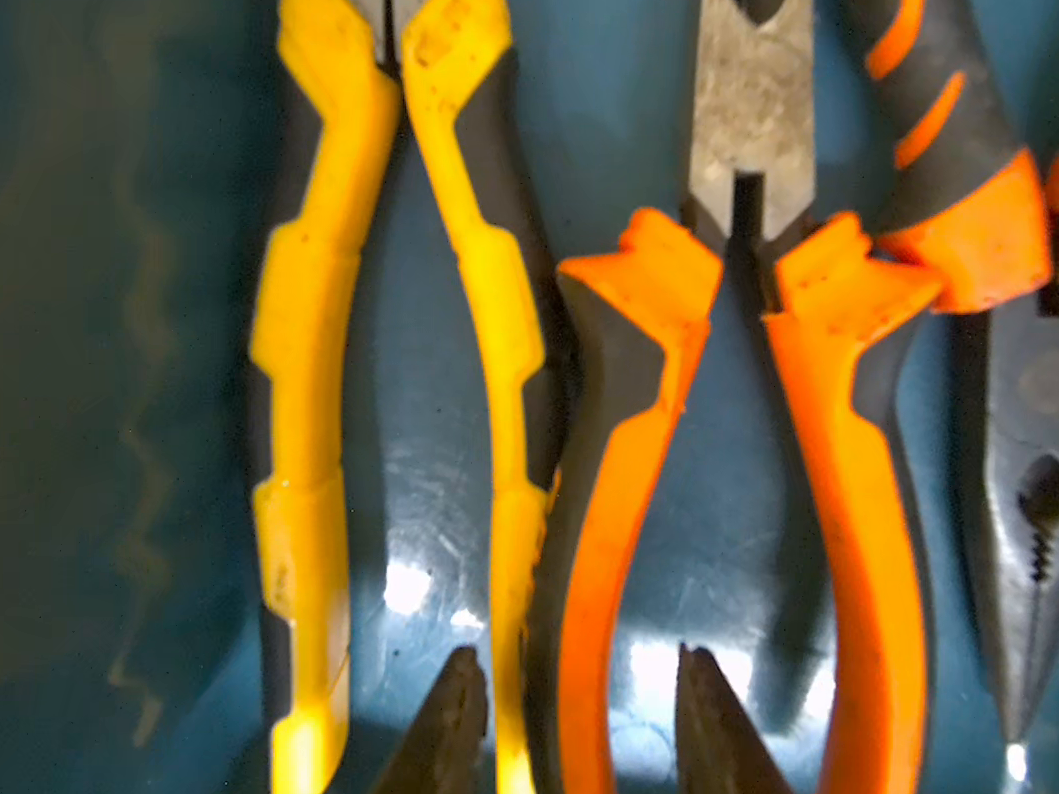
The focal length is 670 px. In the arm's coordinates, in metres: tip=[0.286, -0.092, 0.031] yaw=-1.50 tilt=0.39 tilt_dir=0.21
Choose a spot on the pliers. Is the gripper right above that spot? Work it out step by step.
Pliers: pixel (393, 10)
Where the gripper would land: (570, 683)
Offset right in the picture: about -0.025 m
Offset up in the picture: about 0.089 m
Picture right, in the arm's axes = (cos(yaw), sin(yaw)) = (cos(-1.50), sin(-1.50)) = (0.071, -0.997)
Picture up, in the arm's axes = (-sin(yaw), cos(yaw)) = (0.997, 0.071)
Move = offset right * picture right + offset up * picture up = -0.025 * (0.071, -0.997) + 0.089 * (0.997, 0.071) = (0.087, 0.031) m
Target = tip + move = (0.286, -0.092) + (0.087, 0.031) = (0.373, -0.061) m
Length of the move = sqrt(0.087^2 + 0.031^2) = 0.092 m
Lined up (within 0.02 m)? 0.092 >= 0.02, so no
